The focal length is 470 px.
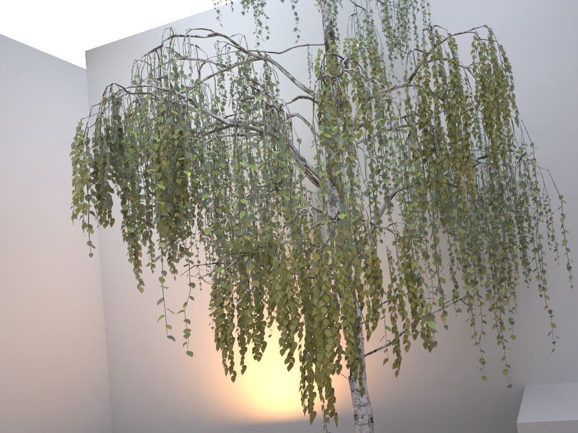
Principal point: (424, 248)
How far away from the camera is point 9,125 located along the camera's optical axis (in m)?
3.28

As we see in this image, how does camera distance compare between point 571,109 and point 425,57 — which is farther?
point 571,109

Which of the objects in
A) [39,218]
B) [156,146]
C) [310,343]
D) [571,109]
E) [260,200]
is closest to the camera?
[310,343]

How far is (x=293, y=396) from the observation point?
3.30m

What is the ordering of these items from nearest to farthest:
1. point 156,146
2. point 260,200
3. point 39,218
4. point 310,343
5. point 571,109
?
point 310,343, point 156,146, point 260,200, point 571,109, point 39,218

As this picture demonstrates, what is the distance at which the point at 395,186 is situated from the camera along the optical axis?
67.6 inches

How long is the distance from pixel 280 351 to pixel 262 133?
4.23 ft

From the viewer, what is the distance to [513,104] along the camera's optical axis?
73.2 inches

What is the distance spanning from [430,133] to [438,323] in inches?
56.8

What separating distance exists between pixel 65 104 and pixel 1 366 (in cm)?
200

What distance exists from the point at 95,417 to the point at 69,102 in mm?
2451

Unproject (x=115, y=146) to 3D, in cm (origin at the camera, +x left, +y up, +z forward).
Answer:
(121, 40, 186)

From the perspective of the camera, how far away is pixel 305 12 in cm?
337

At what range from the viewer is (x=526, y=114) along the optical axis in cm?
293

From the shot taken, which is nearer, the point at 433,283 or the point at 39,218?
the point at 433,283

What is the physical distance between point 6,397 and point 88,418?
61 cm

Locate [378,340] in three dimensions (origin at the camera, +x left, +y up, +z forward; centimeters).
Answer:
(28, -61, 314)

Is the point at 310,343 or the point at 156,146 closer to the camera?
the point at 310,343

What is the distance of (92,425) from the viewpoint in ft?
11.7

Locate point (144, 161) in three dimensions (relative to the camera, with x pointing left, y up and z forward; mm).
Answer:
(1169, 364, 1980)

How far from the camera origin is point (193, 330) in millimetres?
3539

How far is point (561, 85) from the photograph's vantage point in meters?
2.88

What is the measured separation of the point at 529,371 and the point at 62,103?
4018mm
